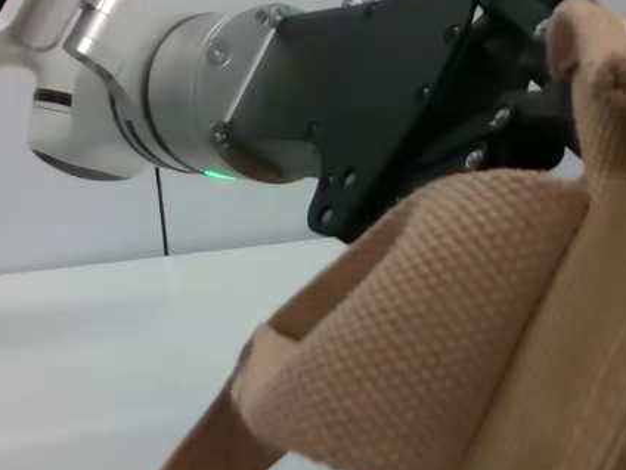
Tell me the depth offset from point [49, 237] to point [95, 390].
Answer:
-19.4 centimeters.
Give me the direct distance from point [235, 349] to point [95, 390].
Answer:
10.9 centimeters.
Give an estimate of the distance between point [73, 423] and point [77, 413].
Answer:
1.2 centimeters.
